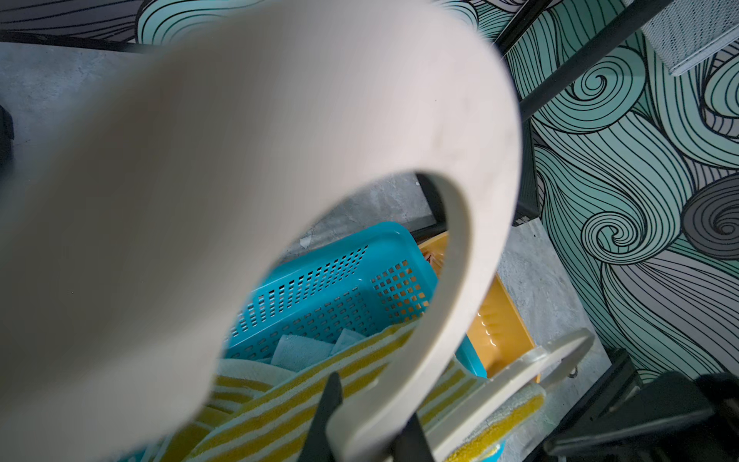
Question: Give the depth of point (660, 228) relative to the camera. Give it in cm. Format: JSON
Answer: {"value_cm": 50.2}

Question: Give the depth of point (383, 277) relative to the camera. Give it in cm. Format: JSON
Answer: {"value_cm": 35.8}

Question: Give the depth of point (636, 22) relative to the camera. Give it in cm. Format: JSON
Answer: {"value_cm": 24.1}

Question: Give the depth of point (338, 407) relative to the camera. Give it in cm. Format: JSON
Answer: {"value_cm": 7.5}

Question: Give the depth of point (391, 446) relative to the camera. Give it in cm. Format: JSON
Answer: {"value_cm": 6.5}

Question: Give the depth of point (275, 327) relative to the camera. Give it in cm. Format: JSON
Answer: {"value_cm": 32.1}

